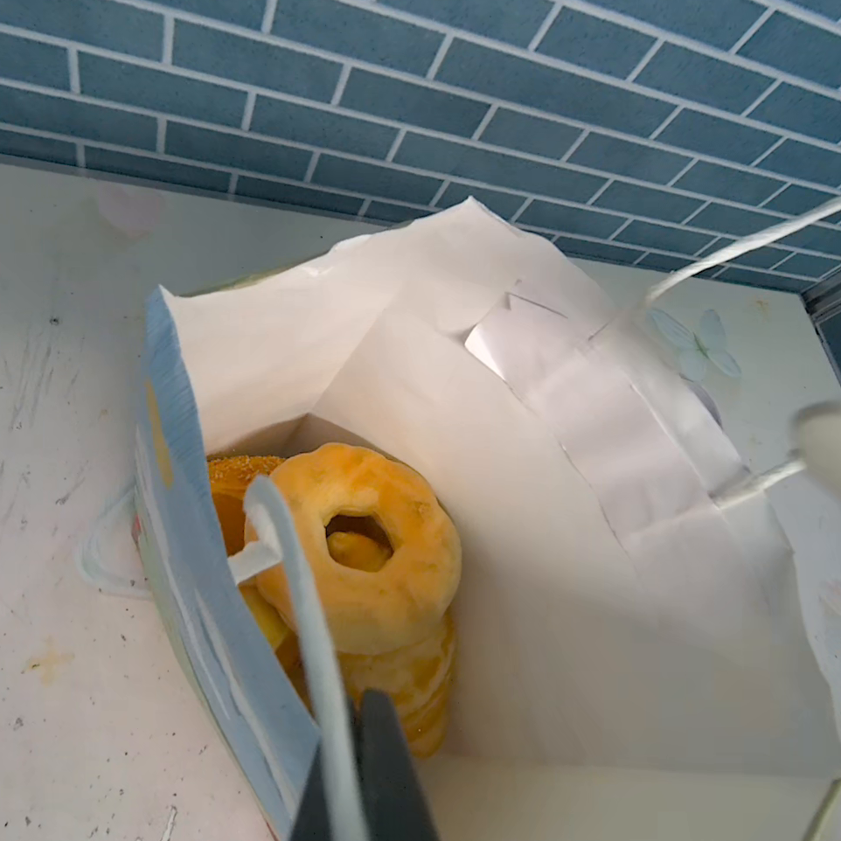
Input: Along the approach axis, how far is the paper bag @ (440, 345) ahead of the jaws?
Output: Around 14.0 centimetres.
Input: What's the left-right separation from the fingertips to the paper bag?
Output: Right 3.4 centimetres.
